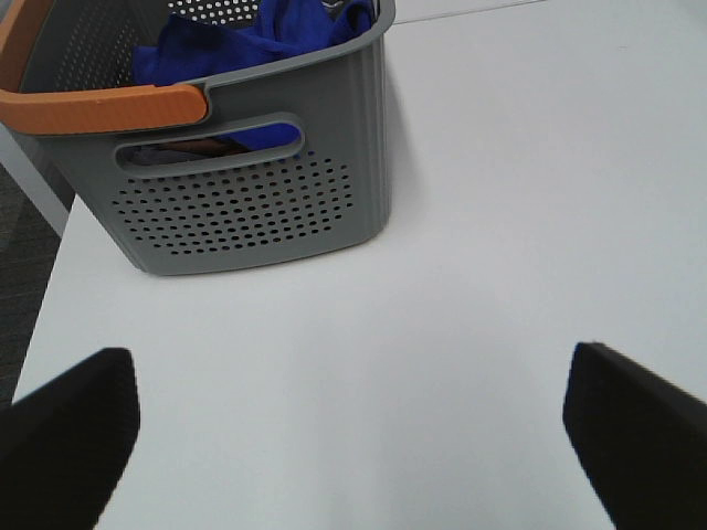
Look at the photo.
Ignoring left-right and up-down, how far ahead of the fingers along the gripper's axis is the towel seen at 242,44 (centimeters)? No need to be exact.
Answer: roughly 42 centimeters
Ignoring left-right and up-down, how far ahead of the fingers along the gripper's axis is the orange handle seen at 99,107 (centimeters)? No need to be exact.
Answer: roughly 22 centimeters
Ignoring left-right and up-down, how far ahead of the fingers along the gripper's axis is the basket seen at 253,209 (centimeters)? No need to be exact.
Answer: roughly 28 centimeters
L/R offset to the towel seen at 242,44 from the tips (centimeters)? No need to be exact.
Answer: left by 9 centimeters
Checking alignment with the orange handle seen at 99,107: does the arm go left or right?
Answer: left
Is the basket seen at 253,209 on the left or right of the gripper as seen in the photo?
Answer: left
